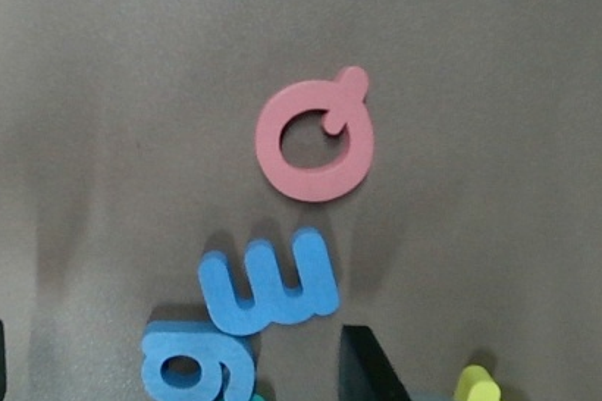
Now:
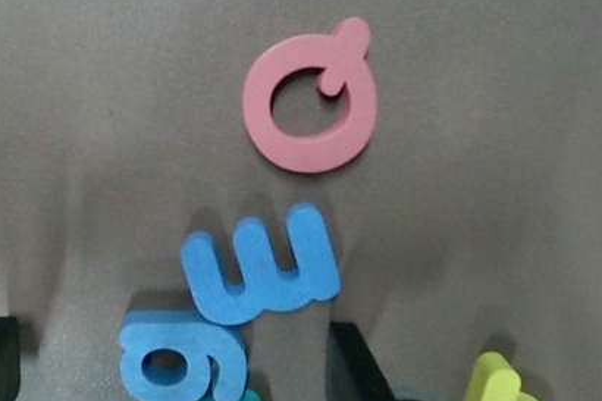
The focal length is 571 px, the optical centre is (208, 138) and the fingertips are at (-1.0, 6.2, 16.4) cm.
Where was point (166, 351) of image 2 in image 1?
[182, 358]
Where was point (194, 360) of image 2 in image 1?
[208, 366]
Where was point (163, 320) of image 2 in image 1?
[181, 330]
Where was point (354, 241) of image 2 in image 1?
[352, 263]
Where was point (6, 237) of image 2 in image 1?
[42, 252]
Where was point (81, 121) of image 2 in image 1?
[111, 151]
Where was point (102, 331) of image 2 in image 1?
[125, 338]
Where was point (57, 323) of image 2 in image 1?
[85, 331]
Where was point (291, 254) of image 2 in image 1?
[296, 273]
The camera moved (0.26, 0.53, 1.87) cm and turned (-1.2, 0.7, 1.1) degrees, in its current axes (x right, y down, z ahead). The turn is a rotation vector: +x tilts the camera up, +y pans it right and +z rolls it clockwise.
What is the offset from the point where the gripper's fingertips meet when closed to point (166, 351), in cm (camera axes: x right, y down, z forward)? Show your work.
Match in image 1: (182, 358)
Lens distortion: small
Without the rotation = (182, 358) rotated by (1.2, -0.7, -1.1) degrees = (179, 345)
Disparity in x = 179 - 166 = 13 px
Pixels from centre = 179 - 208 = -29 px
Depth = (focal length * move right - pixels from centre * move ahead) / disparity = (571 * 0.26 - (-29) * 1.87) / 13 = (148.46 - (-54.23)) / 13 = 202.69 / 13 = 15.6 cm
Right of the camera = (x - centre x) * depth / focal length = (166 - 208) * 15.6 / 571 = -1.1 cm
Down from the camera = (y - centre y) * depth / focal length = (351 - 138) * 15.6 / 571 = 5.8 cm
Offset = (right, down, depth) - fingertips = (-1.1, 5.8, 15.6) - (-1.0, 6.2, 16.4) = (-0.1, -0.4, -0.8) cm
Would closing now pinch that exact spot? yes
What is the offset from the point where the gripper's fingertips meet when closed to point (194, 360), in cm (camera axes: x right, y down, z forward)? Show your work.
Match in image 1: (208, 366)
Lens distortion: small
Without the rotation = (208, 366) rotated by (1.2, -0.7, -1.1) degrees = (205, 352)
Disparity in x = 205 - 194 = 11 px
Pixels from centre = 205 - 208 = -3 px
Depth = (focal length * move right - pixels from centre * move ahead) / disparity = (571 * 0.26 - (-3) * 1.87) / 11 = (148.46 - (-5.61)) / 11 = 154.07 / 11 = 14.0 cm
Right of the camera = (x - centre x) * depth / focal length = (194 - 208) * 14.0 / 571 = -0.3 cm
Down from the camera = (y - centre y) * depth / focal length = (360 - 138) * 14.0 / 571 = 5.4 cm
Offset = (right, down, depth) - fingertips = (-0.3, 5.4, 14.0) - (-1.0, 6.2, 16.4) = (0.7, -0.8, -2.4) cm
Would closing now pinch that exact spot? yes
